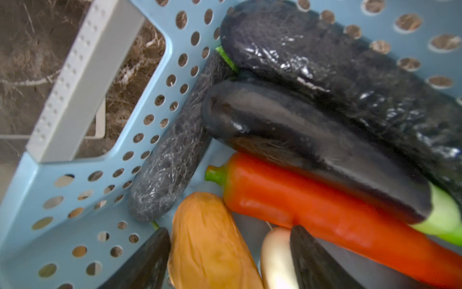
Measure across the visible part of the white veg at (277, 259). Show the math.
Physical span ≈ 1.7 cm
Opposite edges: (260, 262), (291, 257)
Span in pixels = √((291 - 260)² + (262 - 257)²) = 31 px
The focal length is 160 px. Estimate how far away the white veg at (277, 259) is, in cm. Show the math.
Distance = focal length · physical span / span in pixels = 160 · 1.7 / 31 = 8.8 cm
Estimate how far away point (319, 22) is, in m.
0.09
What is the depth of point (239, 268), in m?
0.08
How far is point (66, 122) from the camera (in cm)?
7.4
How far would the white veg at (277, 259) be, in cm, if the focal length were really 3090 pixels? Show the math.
Distance = focal length · physical span / span in pixels = 3090 · 1.7 / 31 = 169.5 cm
